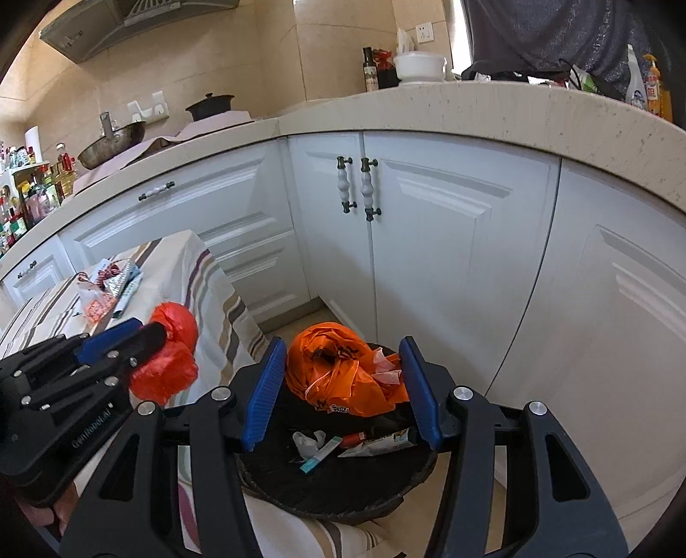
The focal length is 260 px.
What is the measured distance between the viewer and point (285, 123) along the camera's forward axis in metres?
0.633

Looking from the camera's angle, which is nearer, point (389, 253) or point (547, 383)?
point (547, 383)

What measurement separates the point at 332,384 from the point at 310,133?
0.620 m

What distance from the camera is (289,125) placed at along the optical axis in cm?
62.0

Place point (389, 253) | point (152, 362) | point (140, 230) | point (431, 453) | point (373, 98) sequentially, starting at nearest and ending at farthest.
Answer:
1. point (152, 362)
2. point (431, 453)
3. point (373, 98)
4. point (389, 253)
5. point (140, 230)

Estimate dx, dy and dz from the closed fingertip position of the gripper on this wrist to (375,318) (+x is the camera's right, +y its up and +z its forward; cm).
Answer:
(8.0, -6.8, 54.2)

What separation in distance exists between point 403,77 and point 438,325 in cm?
77.9

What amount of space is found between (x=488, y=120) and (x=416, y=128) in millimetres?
110

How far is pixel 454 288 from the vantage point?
379mm

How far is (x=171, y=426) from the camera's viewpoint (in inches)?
2.39

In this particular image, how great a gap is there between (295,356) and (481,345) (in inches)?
13.50

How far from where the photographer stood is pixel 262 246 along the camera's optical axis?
0.851m

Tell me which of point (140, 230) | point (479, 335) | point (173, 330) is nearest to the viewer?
point (173, 330)

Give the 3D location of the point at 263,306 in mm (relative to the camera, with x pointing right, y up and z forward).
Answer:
(-303, -110, 965)

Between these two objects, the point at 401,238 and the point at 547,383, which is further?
the point at 401,238

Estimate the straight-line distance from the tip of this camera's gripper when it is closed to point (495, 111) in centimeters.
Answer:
24.4

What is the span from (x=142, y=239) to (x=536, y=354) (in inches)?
37.30

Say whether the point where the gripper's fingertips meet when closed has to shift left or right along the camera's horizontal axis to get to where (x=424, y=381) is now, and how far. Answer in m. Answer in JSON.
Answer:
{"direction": "right", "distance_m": 0.027}

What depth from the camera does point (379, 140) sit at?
38.7 cm

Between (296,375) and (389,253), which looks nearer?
(296,375)

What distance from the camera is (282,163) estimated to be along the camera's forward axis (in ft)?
2.470

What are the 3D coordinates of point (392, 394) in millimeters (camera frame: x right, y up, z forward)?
(23, -56, 116)

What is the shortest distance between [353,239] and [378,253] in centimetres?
9.7

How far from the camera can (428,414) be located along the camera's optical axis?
7.2 centimetres

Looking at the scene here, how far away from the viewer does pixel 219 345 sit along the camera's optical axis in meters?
0.417

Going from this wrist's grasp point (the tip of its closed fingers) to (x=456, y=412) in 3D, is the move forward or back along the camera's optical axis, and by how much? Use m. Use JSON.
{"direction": "back", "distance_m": 0.060}

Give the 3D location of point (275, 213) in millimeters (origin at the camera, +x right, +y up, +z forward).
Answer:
(-221, 206, 824)
